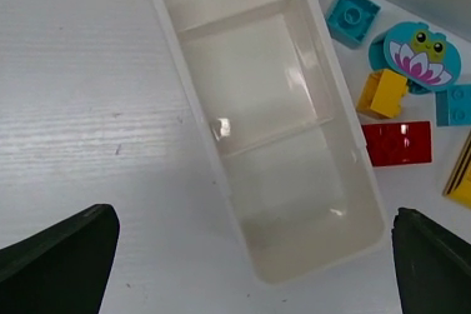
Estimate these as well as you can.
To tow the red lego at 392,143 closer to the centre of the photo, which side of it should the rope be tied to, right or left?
left

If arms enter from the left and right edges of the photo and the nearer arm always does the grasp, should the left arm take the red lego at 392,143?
no

